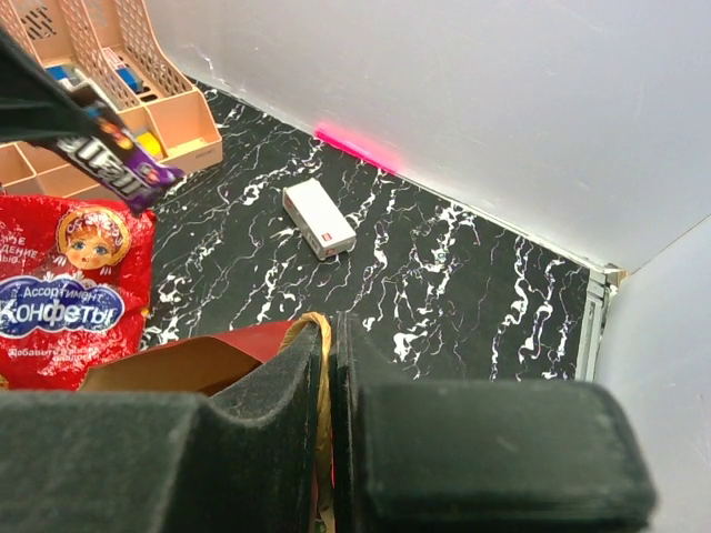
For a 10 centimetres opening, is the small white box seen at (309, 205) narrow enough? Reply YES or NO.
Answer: YES.
